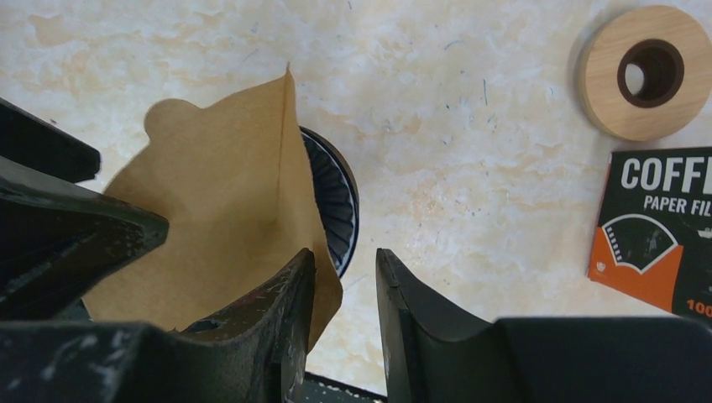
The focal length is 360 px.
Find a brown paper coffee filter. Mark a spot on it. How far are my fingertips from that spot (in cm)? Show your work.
Where the fingertips would meet: pixel (346, 254), depth: about 14.9 cm
Brown paper coffee filter: pixel (218, 175), depth: about 14.6 cm
Forward = object depth - fingertip depth = 14.6 - 14.9 = -0.3 cm
Right of the fingertips: about -5.1 cm
Down from the fingertips: about -3.2 cm
Straight-line distance = sqrt(forward^2 + right^2 + down^2) = sqrt((-0.3)^2 + (-5.1)^2 + (-3.2)^2) = 6.0 cm
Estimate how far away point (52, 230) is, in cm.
9.8
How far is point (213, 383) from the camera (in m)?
0.048
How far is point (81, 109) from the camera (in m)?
0.344
